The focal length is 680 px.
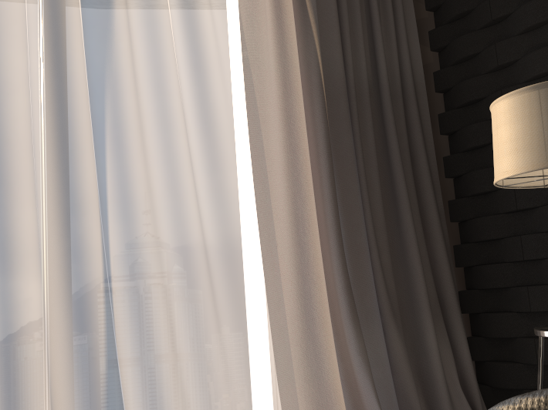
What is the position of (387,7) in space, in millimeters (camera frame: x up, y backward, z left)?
(919, -3071, -525)

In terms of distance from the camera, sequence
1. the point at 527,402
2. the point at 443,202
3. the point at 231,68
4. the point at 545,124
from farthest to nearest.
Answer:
1. the point at 443,202
2. the point at 231,68
3. the point at 545,124
4. the point at 527,402

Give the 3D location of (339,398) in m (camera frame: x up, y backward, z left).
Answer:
(-0.69, -2.46, -0.24)

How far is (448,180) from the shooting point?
10.1 feet

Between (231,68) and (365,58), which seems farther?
(365,58)

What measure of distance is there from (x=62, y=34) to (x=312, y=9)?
1.01 meters

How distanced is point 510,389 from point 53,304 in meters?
1.76

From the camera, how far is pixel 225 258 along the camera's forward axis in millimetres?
2446

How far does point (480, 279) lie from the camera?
9.15 ft

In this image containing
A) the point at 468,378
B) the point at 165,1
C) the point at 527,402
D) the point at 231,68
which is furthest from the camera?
the point at 468,378

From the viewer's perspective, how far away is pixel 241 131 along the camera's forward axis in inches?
100

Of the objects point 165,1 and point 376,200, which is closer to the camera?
point 165,1

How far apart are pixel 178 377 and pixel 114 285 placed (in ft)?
1.16

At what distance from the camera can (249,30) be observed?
8.49 feet

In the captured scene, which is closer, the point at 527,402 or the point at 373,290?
the point at 527,402

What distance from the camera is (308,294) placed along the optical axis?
2.51 m

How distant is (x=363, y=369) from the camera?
8.08 ft

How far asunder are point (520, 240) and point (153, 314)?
4.59 feet

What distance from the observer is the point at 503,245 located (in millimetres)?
2692

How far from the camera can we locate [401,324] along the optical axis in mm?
2718

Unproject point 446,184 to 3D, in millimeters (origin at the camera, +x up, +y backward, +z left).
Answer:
(93, -3086, -799)

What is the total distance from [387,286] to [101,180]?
3.84 feet

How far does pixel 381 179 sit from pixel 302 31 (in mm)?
720
